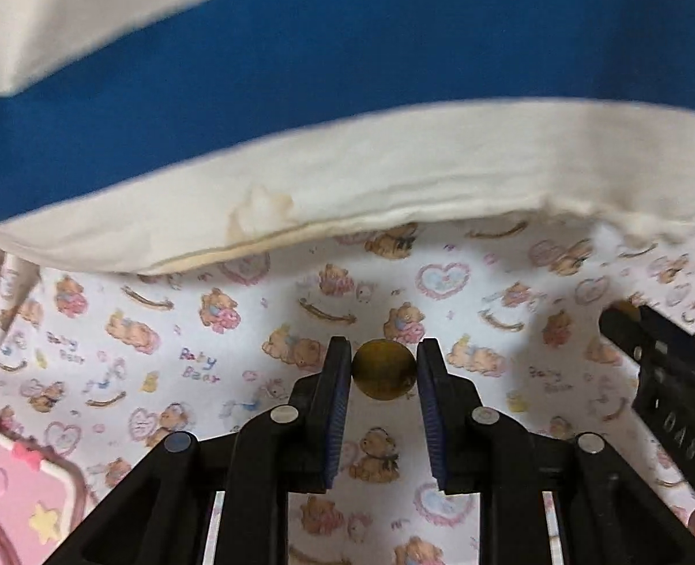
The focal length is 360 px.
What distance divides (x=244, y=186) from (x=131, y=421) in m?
0.188

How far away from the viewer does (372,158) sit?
12.1cm

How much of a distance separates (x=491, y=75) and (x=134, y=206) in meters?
0.145

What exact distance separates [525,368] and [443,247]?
123 mm

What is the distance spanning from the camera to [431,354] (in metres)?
0.105

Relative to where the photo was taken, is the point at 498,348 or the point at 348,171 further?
the point at 498,348

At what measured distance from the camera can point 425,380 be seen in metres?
0.098

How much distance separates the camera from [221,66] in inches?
4.05

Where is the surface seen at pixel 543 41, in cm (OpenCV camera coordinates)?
(6.6, -8.2, 8.7)

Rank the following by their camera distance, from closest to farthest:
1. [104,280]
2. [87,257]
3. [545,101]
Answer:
[545,101] < [87,257] < [104,280]

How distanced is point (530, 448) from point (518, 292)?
7.69 inches

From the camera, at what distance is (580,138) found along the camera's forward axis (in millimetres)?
99

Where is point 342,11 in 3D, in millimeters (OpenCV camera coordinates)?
(-4, -88, 91)

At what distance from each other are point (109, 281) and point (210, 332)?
0.284 feet

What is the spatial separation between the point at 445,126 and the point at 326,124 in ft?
0.138

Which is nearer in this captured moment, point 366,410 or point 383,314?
point 366,410

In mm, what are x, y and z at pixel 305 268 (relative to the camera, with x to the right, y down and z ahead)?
(-27, -9, 225)

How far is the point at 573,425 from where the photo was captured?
20.5 cm

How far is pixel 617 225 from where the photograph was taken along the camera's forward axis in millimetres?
99

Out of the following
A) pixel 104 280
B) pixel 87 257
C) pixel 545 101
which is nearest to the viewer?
pixel 545 101

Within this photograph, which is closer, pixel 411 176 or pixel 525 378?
pixel 411 176

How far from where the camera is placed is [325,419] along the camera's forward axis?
7.9 cm

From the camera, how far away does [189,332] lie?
240mm
